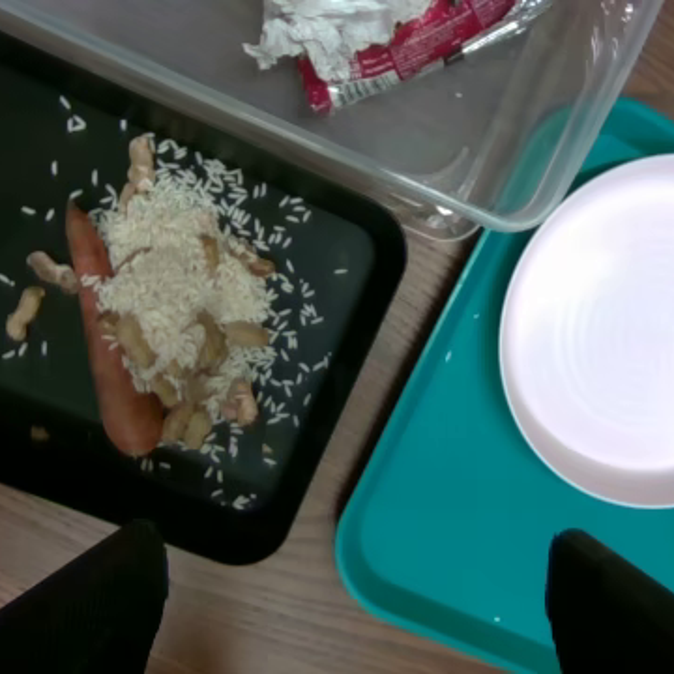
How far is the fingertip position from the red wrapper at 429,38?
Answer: 25.3 centimeters.
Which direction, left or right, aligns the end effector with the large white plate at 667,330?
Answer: Right!
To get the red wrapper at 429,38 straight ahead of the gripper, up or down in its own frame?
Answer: You'd move up.
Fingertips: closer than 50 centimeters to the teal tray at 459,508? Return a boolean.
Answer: True
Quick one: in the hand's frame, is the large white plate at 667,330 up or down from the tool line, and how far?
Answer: The gripper should go 7.0 centimeters down.
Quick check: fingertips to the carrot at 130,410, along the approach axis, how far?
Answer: The carrot at 130,410 is 17.6 centimeters ahead.
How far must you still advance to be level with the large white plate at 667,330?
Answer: Around 23.1 centimeters to go.
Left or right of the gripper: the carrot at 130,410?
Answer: For the carrot at 130,410, it's left.
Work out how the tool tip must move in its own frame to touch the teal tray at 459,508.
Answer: Move 5.7 centimeters right, 16.3 centimeters down and 19.4 centimeters forward.
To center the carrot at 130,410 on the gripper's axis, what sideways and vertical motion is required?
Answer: To center the carrot at 130,410 on the tool axis, the gripper moves 11.0 centimeters left and 8.7 centimeters down.
